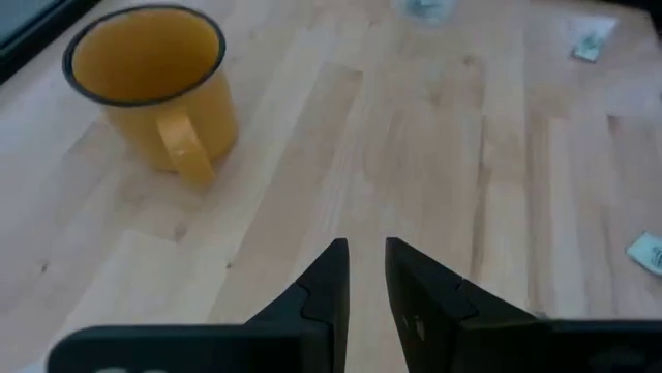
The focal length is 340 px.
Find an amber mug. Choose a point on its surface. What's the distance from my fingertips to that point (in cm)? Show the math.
Where the fingertips would meet: at (364, 248), depth ≈ 11.0 cm
Amber mug: at (143, 58), depth ≈ 29.4 cm
Forward = object depth − fingertip depth = 29.4 − 11.0 = 18.4 cm
Right of the fingertips ≈ -17.8 cm
Down from the fingertips ≈ -13.5 cm
Straight-line distance = √(forward² + right² + down²) = √(18.4² + (-17.8)² + (-13.5)²) = 28.9 cm
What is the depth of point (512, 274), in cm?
28.0
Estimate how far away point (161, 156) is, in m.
0.28
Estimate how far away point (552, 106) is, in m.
0.39
